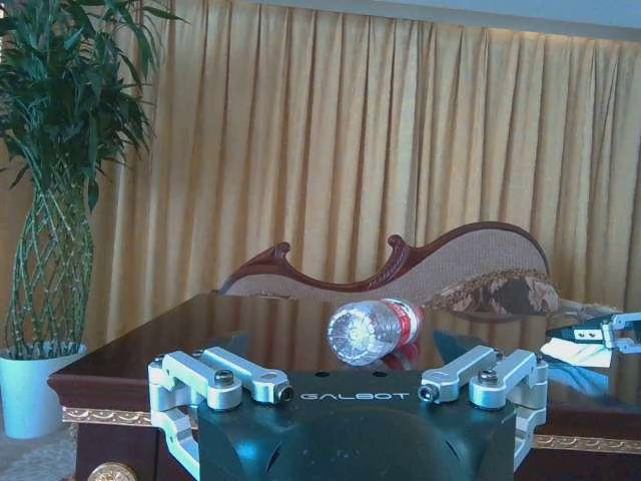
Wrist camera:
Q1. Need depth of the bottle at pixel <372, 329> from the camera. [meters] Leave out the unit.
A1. 0.40

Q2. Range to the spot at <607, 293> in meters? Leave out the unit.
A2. 2.64

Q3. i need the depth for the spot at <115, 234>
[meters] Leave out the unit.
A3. 2.43

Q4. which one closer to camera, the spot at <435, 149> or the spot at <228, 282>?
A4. spot at <228, 282>

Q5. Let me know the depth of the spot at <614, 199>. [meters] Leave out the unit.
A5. 2.64

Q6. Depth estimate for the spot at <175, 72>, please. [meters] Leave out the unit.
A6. 2.45

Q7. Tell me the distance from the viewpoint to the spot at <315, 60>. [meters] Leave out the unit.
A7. 2.49

